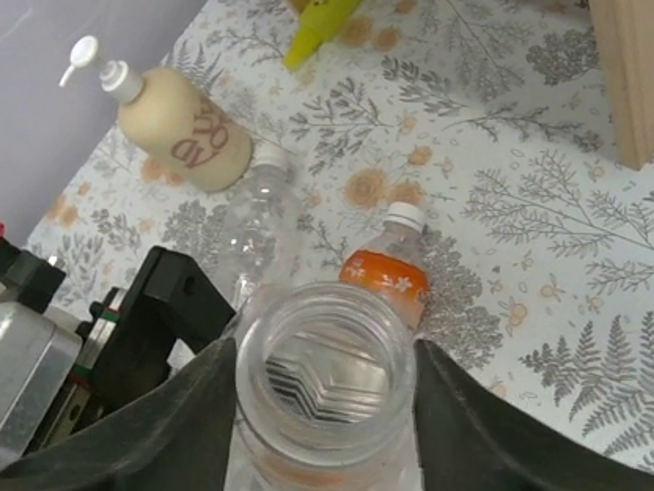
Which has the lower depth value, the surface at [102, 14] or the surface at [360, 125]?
The surface at [360, 125]
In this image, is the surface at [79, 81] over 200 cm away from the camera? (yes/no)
No
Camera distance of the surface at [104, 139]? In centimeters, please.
77.8 cm
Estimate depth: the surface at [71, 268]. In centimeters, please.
71.6 cm
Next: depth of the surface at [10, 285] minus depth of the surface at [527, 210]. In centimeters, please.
-28.6 cm
